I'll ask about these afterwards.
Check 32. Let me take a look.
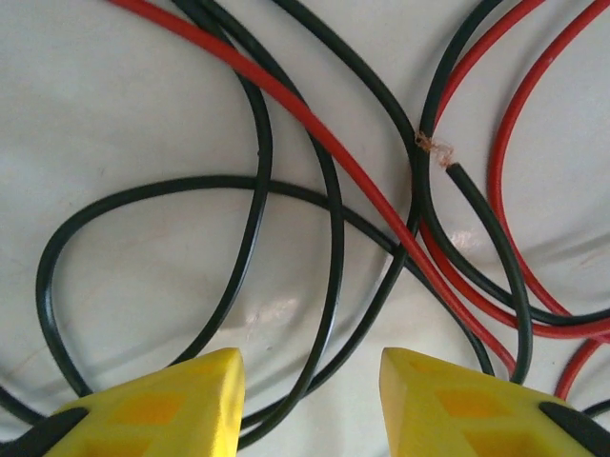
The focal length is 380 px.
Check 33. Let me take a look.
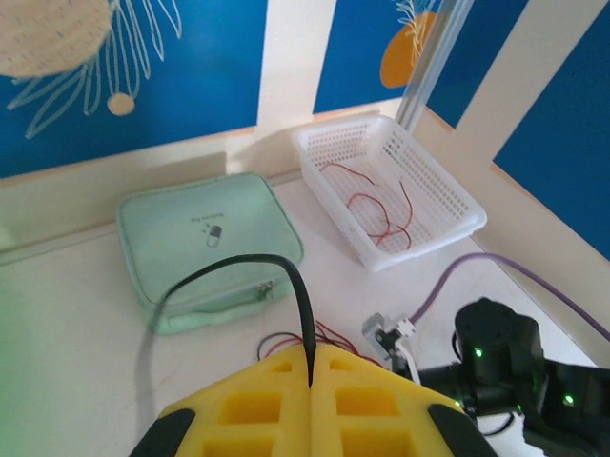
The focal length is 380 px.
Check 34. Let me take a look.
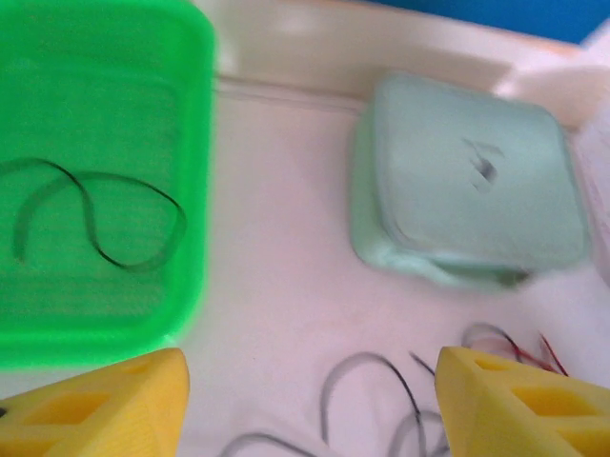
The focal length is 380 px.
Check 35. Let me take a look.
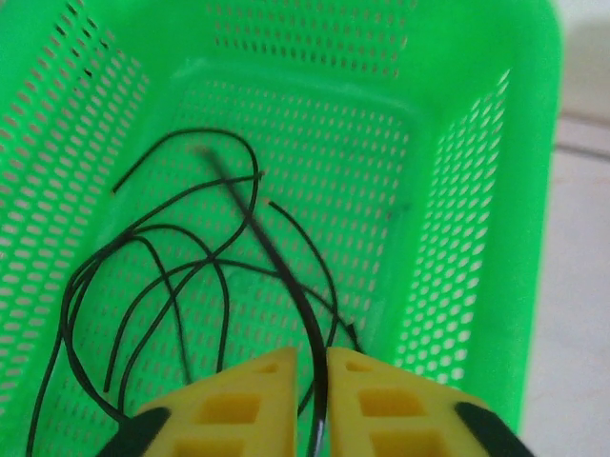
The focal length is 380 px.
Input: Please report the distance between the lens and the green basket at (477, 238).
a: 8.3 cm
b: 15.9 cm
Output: b
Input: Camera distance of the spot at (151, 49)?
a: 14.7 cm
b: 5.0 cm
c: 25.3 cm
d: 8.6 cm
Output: c
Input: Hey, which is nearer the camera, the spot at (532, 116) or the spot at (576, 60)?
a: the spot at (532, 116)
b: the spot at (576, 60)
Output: a
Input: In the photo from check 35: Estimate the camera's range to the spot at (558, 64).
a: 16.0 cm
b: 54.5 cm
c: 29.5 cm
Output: a
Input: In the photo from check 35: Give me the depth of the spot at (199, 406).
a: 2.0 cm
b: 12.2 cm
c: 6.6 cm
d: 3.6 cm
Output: c
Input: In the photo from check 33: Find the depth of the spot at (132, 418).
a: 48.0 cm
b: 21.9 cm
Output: a
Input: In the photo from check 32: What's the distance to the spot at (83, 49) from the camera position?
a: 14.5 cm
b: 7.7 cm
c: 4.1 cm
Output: b
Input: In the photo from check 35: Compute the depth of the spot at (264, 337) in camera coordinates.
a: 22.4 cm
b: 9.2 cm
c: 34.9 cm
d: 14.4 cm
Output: a
